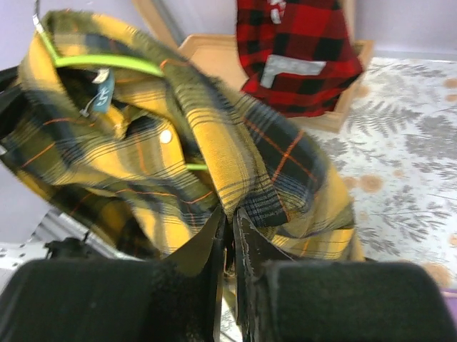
The plaid fabric @ column 310, row 32 lies roughly 28.7 centimeters from the fingertips.
